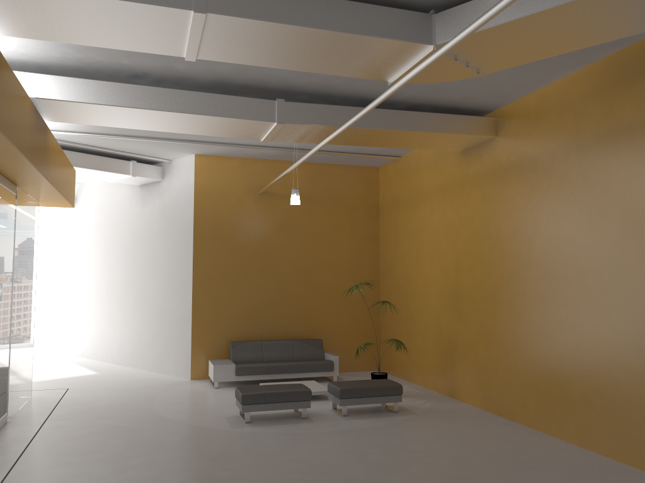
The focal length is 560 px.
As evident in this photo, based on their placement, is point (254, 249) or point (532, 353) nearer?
point (532, 353)

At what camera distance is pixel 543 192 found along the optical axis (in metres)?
7.29

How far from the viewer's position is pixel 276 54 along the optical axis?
533 cm

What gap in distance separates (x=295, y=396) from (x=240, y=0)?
17.3 feet

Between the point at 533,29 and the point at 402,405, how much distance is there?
596 centimetres

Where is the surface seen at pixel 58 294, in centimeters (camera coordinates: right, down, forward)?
(-722, 144, 1530)

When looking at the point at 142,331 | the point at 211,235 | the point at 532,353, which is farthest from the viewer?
the point at 142,331

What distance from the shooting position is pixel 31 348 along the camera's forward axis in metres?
9.22

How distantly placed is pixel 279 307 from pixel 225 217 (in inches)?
84.8

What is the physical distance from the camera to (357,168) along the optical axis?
12.3 meters

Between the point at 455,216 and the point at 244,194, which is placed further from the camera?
the point at 244,194

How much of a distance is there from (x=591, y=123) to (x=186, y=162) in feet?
25.3

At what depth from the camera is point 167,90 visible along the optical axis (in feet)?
22.6

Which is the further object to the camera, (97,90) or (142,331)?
(142,331)

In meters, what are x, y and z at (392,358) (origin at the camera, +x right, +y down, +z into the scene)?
(1.45, 2.43, 11.61)

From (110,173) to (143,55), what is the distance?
17.9 feet

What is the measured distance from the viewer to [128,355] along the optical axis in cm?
1262

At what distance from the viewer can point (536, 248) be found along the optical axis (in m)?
7.39

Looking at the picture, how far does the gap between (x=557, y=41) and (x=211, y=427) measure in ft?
20.0

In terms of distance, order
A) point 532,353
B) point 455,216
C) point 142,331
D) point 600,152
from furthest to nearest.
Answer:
point 142,331 → point 455,216 → point 532,353 → point 600,152

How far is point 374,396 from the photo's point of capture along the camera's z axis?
817 cm

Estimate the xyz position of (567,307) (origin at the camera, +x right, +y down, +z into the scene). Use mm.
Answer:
(2995, 813, 6837)

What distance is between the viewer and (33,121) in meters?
6.43
